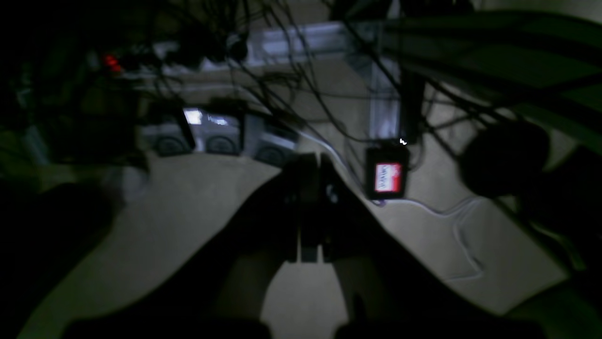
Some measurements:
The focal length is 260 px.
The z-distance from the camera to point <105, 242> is 861 mm.
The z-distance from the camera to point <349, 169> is 690 mm.
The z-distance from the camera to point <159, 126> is 586 mm.
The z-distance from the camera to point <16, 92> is 538 mm.
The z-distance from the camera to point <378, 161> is 595 mm.
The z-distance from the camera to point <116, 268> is 925 mm.
